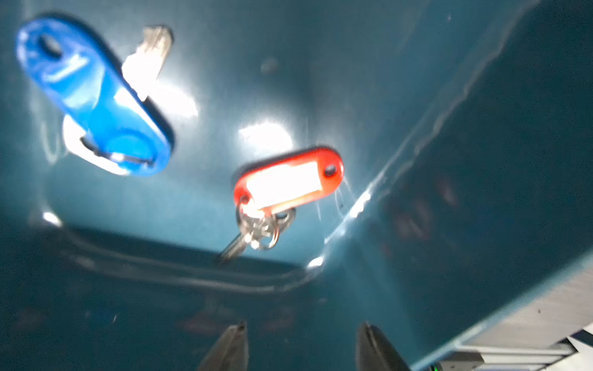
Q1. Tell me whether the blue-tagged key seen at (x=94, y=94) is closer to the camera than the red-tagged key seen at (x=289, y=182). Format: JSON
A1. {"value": true}

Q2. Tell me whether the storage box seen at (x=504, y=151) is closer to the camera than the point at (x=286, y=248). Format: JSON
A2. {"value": true}

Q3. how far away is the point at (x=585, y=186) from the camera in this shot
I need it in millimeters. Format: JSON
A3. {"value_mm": 69}

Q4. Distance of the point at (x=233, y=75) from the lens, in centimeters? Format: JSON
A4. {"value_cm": 8.7}

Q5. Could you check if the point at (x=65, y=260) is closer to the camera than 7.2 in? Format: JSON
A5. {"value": true}

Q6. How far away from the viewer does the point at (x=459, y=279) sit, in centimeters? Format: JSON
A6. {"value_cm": 9.0}

